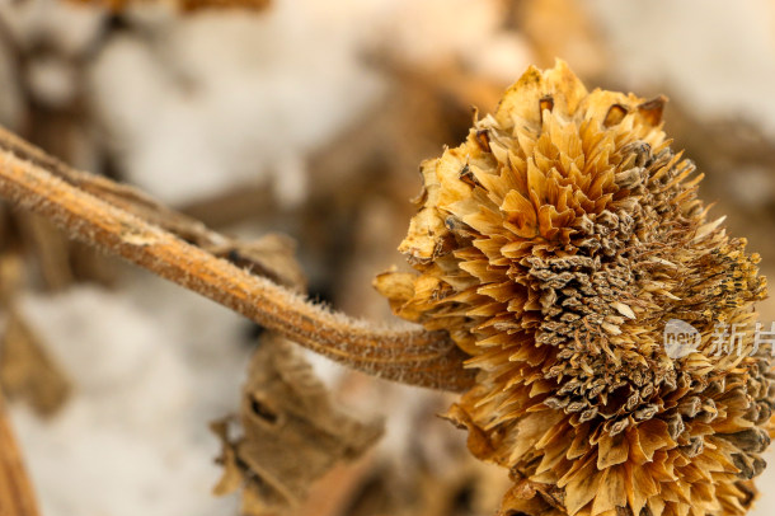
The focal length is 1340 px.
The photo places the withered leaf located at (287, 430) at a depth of 178 mm.
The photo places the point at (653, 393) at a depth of 150 mm.
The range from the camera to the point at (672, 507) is 153 mm.
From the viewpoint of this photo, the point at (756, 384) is 156 mm away.
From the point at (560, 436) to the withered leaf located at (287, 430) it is 42 mm.
